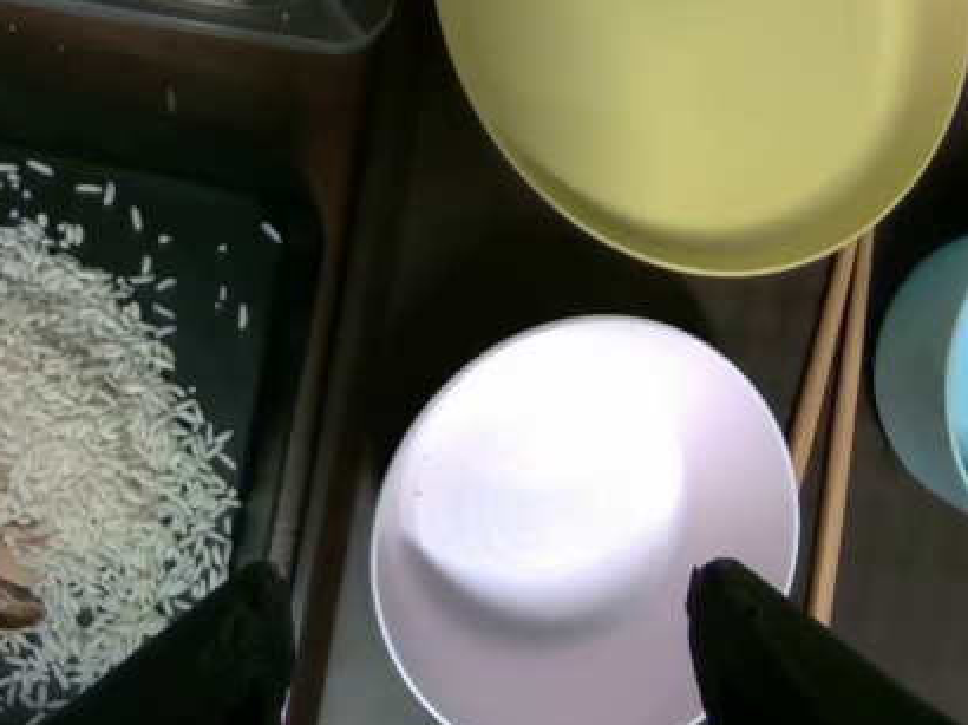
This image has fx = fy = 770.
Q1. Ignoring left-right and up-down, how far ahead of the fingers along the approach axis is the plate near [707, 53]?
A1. Around 19.5 cm.

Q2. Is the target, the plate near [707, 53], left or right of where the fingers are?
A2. Right.

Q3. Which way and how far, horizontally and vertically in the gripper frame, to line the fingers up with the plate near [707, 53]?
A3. 7.3 cm to the right; 4.3 cm up.

